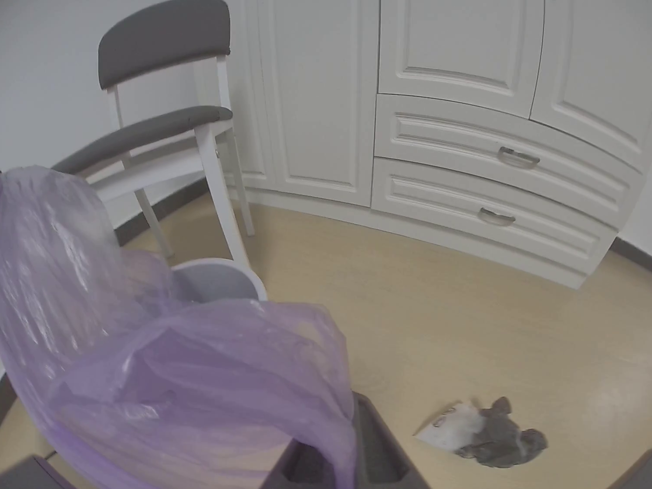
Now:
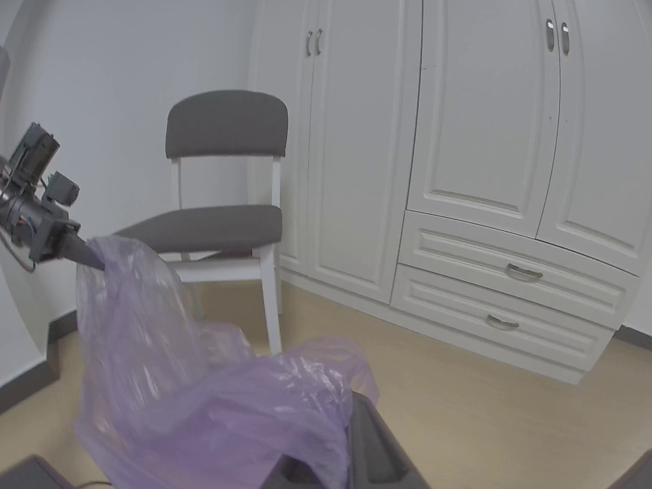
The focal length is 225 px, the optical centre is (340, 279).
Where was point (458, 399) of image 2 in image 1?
[455, 301]
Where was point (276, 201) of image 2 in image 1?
[226, 103]
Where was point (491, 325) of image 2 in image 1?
[485, 220]
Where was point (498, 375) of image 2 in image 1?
[495, 276]
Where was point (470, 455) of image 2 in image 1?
[474, 360]
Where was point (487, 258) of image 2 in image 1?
[475, 141]
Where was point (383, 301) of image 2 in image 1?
[363, 205]
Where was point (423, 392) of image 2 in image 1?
[415, 294]
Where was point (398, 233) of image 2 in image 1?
[371, 122]
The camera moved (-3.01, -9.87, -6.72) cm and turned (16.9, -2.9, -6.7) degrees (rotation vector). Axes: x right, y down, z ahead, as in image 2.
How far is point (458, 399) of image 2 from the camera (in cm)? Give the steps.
In image 1: (455, 301)
Lens distortion: too large to triangulate
Estimated depth ≈ 56.0 cm
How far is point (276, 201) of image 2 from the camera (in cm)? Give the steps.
In image 1: (226, 103)
Lens distortion: too large to triangulate
Estimated depth ≈ 68.3 cm
